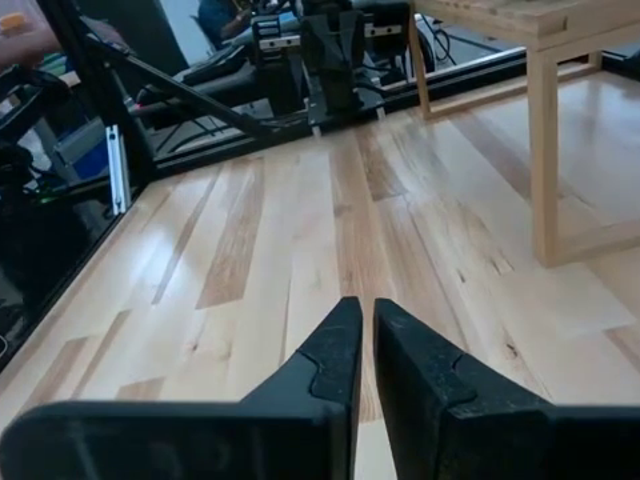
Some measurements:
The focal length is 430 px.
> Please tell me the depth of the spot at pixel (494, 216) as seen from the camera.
15.1 inches.
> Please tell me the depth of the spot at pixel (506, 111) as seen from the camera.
23.2 inches.
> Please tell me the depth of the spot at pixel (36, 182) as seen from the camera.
32.1 inches.
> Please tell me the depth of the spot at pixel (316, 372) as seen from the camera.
2.6 inches.
